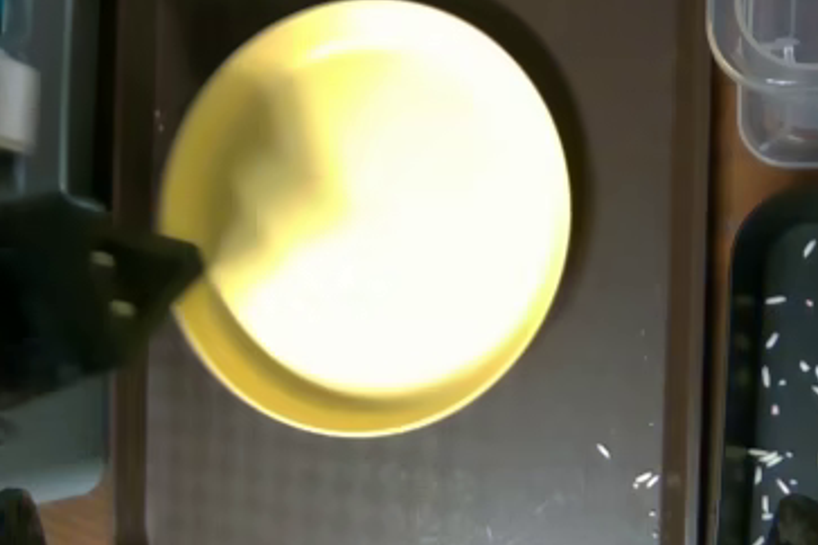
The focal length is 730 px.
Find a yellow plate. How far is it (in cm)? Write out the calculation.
Location: (368, 194)
Edges: (327, 6), (407, 429)
Apparent span = √((407 − 327)² + (429 − 6)²) = 430 px
Physical span ≈ 19.9 cm
Distance from the camera = focal length × physical span / apparent span = 730 × 19.9 / 430 = 33.8 cm
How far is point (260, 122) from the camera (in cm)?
35.8
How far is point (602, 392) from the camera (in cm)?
29.3
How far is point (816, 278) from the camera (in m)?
0.258
